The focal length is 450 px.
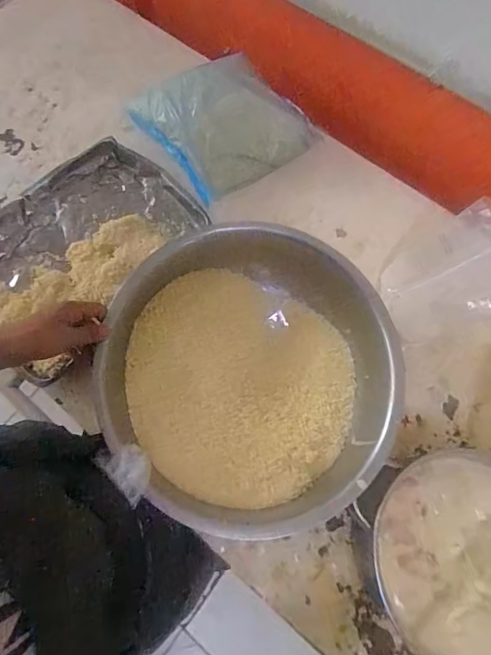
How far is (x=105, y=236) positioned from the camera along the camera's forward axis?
73.1 cm

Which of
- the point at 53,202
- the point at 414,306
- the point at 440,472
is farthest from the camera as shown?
the point at 53,202

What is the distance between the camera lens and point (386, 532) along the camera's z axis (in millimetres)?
586

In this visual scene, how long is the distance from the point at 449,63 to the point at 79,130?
25.17 inches

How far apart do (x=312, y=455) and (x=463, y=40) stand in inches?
24.98

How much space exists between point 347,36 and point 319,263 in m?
0.41

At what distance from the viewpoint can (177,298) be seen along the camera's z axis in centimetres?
66.9

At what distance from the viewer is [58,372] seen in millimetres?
660

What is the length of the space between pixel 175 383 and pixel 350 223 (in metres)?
0.41

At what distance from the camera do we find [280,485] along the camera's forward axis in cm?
60.2

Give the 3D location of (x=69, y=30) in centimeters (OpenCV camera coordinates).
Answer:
(-43.0, -72.9, 99.7)

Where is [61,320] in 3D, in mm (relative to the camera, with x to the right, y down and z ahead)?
(-223, -10, 535)

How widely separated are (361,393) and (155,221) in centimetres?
43.5

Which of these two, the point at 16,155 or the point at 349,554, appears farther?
the point at 16,155

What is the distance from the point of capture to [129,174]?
78.1 centimetres

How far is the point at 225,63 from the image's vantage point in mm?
807

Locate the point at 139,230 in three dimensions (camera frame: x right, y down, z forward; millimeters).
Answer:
(-178, -166, 731)

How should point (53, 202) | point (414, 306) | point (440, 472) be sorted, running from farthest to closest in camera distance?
point (53, 202)
point (414, 306)
point (440, 472)

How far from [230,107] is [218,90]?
58 mm

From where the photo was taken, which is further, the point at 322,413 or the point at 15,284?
the point at 15,284

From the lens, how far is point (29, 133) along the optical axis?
0.81m

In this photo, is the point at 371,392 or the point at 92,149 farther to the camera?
the point at 92,149

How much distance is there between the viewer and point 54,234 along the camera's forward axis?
2.434 ft
